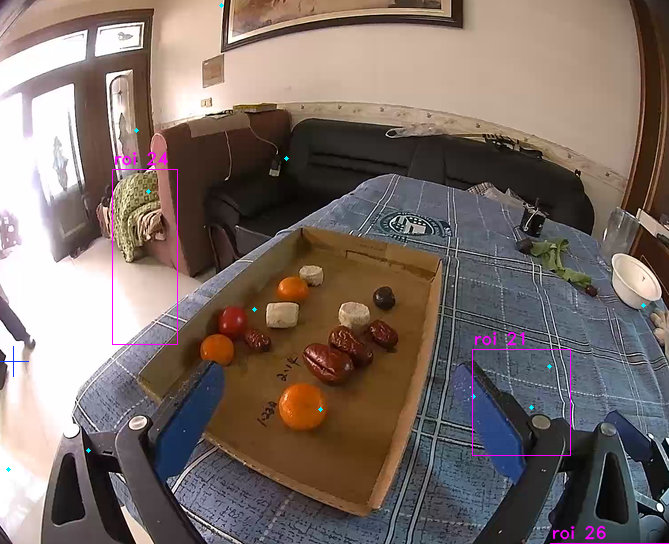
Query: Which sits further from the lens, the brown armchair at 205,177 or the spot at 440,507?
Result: The brown armchair at 205,177.
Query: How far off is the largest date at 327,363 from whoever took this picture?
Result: 0.213 m.
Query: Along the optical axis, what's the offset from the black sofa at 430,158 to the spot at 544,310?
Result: -0.982 m.
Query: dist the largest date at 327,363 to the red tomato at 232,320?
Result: 0.105 m.
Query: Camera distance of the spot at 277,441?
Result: 0.178 m.
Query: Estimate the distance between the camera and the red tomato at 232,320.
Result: 0.254 m.
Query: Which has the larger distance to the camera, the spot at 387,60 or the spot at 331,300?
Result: The spot at 387,60.
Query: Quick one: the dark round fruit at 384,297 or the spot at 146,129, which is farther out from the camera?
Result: The spot at 146,129.
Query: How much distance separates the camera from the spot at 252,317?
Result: 0.286 m.
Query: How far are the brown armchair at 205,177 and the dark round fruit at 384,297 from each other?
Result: 1.413 m.
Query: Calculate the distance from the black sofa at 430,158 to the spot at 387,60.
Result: 0.735 m.
